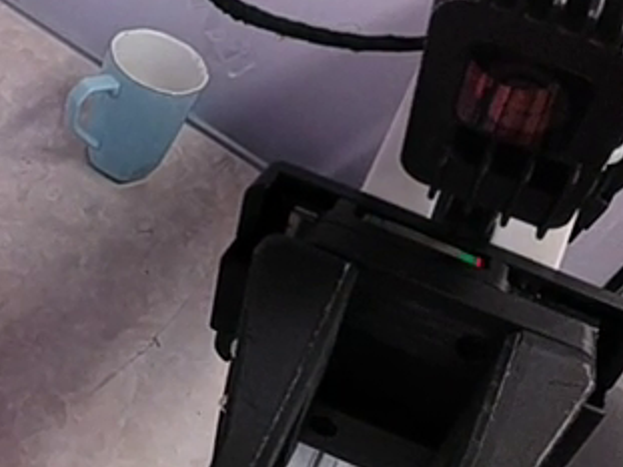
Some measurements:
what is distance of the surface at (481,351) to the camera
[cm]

The surface at (481,351) sits about 14.9 cm away.

